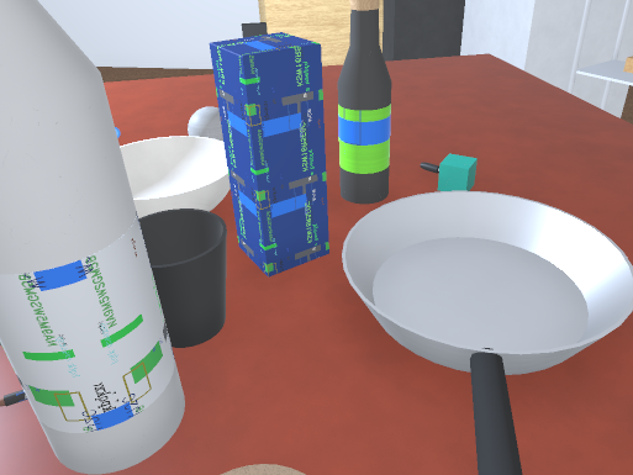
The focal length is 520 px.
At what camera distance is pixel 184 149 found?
673 millimetres

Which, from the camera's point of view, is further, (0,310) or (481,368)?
(481,368)

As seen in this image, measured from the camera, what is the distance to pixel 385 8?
8.000 feet

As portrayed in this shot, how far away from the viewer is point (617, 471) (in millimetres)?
314

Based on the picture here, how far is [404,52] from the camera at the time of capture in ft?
7.904

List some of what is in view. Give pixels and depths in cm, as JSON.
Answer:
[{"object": "cube", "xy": [457, 173], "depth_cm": 61.9}, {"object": "bottle", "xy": [364, 106], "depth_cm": 55.9}, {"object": "pan", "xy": [489, 300], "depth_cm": 45.2}, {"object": "box", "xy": [274, 146], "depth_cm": 44.3}]

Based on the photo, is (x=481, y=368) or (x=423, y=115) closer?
(x=481, y=368)

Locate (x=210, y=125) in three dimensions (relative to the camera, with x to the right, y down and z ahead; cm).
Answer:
(-14.8, -15.8, 73.3)

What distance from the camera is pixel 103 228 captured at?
26.5 cm

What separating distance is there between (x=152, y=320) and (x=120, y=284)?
0.041m

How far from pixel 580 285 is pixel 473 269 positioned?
3.71 inches

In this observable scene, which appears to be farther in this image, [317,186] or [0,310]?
[317,186]

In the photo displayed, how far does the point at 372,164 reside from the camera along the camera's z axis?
0.595m

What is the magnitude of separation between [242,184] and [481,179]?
33.6cm

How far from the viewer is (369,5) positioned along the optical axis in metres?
0.519

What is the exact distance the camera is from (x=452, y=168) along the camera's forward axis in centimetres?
61.9

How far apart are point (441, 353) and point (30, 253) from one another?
0.267m

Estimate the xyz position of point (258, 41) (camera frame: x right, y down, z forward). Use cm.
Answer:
(-4.9, -16.6, 44.1)
